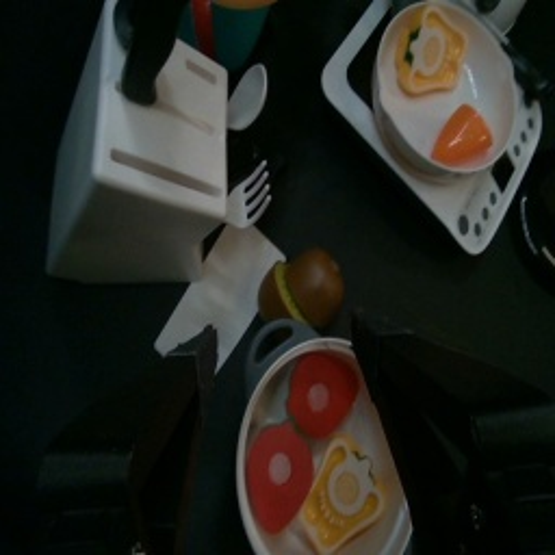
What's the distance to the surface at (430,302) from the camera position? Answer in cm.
28.1 cm
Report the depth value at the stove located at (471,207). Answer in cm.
27.1 cm
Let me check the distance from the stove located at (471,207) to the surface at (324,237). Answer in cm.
11.9 cm
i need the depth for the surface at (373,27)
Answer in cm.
28.3 cm
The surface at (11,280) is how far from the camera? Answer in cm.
24.1 cm
